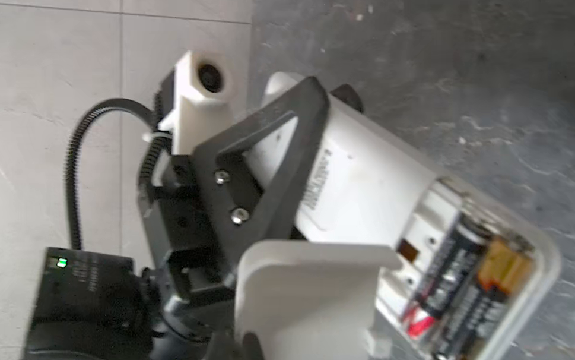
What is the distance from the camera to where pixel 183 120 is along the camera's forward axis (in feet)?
0.77

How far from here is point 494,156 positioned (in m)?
0.21

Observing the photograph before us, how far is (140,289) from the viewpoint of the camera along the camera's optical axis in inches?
9.47

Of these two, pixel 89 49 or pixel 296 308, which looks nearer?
pixel 296 308

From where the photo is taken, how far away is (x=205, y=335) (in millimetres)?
203

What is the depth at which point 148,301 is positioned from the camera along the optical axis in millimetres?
237

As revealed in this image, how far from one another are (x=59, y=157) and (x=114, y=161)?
0.08m

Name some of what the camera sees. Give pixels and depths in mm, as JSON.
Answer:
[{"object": "thin battery cover", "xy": [302, 308], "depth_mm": 96}]

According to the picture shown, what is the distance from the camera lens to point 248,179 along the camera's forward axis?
0.634ft

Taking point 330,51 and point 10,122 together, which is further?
point 10,122

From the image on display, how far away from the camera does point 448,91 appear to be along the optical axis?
235 millimetres

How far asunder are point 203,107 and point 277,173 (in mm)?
92

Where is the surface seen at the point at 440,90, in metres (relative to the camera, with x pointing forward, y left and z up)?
(0.239, -0.087, 0.050)

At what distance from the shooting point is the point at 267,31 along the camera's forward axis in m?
0.48

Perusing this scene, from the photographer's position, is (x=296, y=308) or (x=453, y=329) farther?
(x=453, y=329)

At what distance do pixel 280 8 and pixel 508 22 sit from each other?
28.9cm

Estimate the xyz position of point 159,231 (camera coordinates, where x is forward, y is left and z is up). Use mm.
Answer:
(184, 61, -22)

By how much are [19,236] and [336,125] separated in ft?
1.96
